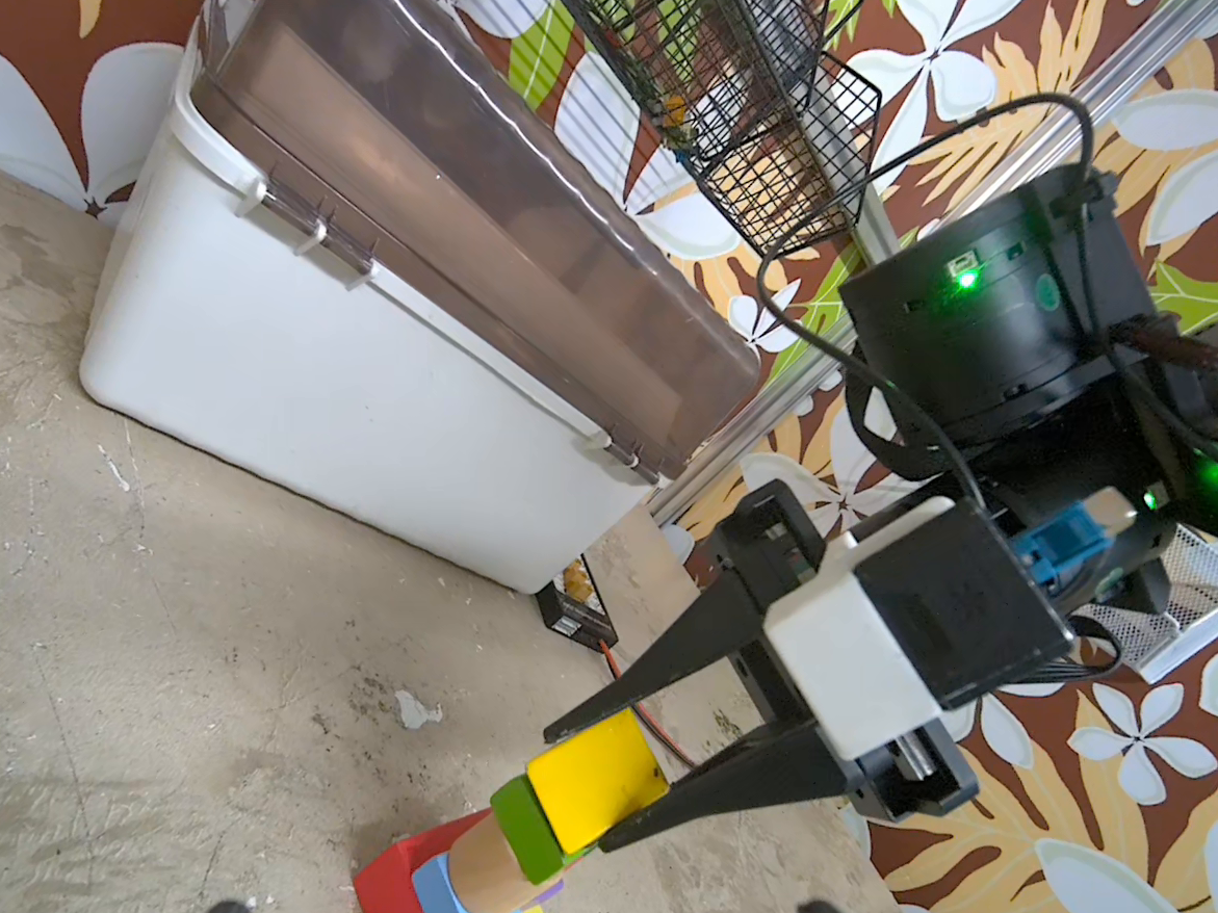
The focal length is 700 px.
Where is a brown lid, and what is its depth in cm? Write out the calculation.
Position in the image: (357, 95)
Opposite edges: (412, 283), (552, 132)
Apparent span = √((552 - 412)² + (283 - 132)²) = 206 px
Physical span ≈ 8.7 cm
Depth = focal length × physical span / apparent span = 700 × 8.7 / 206 = 29.6 cm
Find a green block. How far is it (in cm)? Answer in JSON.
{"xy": [517, 809], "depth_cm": 22.8}
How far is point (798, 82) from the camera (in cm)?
56.3
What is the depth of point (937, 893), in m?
0.702
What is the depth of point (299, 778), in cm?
28.0
